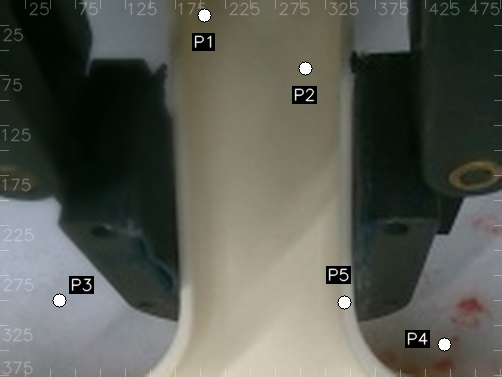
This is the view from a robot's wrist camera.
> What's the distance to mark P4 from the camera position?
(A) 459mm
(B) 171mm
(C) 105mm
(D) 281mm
C
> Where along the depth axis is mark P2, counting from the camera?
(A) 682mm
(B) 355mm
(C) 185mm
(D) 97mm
D
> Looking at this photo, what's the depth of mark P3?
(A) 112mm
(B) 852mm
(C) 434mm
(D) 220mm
A
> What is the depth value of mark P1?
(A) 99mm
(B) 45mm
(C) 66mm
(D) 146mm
A
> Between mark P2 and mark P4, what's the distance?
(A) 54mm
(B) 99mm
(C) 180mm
A
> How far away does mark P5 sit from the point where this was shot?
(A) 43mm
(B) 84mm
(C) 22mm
B
